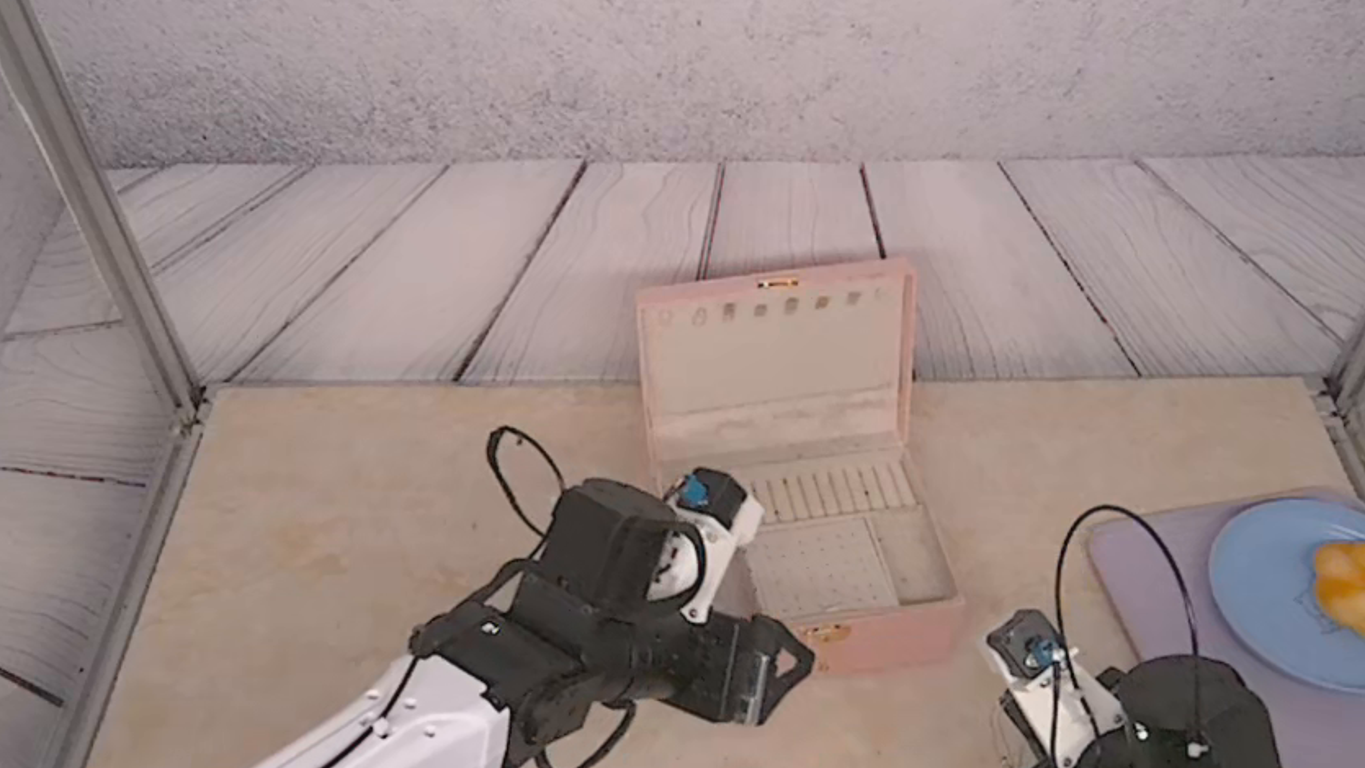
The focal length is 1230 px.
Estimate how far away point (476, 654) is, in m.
0.62
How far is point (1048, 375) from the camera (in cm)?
126.7
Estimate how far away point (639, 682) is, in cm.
71.0
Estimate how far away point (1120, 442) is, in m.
1.19
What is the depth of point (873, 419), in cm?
107.6
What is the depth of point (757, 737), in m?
0.99
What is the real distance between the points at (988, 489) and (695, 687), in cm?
50.7
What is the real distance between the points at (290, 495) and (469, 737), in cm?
65.4
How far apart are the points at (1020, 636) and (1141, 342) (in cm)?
64.3
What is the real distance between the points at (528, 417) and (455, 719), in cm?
67.9
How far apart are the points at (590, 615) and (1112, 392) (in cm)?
77.3
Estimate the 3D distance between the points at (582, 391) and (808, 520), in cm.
31.6
